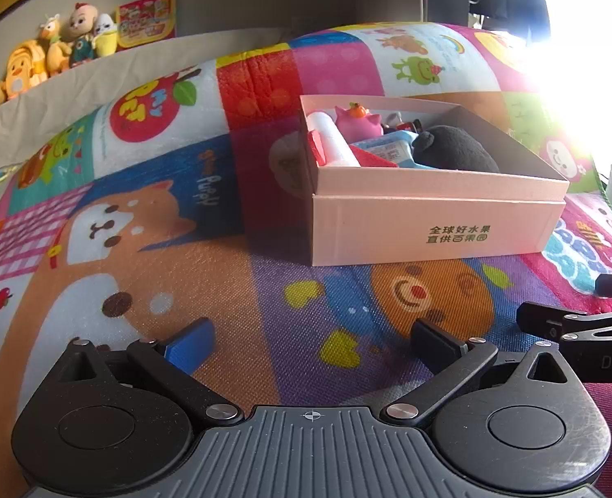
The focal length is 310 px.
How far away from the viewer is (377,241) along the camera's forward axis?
185 mm

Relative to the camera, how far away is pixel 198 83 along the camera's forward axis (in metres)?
0.337

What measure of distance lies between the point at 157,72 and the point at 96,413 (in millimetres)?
1052

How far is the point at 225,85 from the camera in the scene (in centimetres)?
33.6

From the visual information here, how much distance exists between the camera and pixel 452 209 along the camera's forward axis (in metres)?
0.172

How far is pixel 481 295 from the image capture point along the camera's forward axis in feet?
0.572

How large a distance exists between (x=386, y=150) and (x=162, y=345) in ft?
0.623

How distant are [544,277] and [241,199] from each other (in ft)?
0.870

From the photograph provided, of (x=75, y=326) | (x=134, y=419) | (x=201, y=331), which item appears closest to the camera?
(x=134, y=419)

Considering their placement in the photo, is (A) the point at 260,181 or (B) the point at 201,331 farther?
(A) the point at 260,181

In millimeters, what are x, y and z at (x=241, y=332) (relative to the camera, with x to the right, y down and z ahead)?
(-34, 44, 157)

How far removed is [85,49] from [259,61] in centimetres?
109.2

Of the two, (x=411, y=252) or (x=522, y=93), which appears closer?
(x=411, y=252)

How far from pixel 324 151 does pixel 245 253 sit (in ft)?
0.283

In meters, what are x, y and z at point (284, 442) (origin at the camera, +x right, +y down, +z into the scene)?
(-0.005, 0.038, 0.052)

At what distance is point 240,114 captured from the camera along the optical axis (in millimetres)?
346

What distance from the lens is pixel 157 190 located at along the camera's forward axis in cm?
29.2

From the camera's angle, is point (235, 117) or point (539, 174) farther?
point (235, 117)

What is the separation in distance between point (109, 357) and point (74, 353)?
13mm

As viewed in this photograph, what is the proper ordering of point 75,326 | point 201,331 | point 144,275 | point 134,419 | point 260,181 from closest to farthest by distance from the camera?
point 134,419 → point 201,331 → point 75,326 → point 144,275 → point 260,181

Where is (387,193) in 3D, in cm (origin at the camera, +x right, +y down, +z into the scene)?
(4.6, -3.1, 16.6)

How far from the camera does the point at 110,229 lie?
0.238m

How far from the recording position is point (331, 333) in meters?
0.156
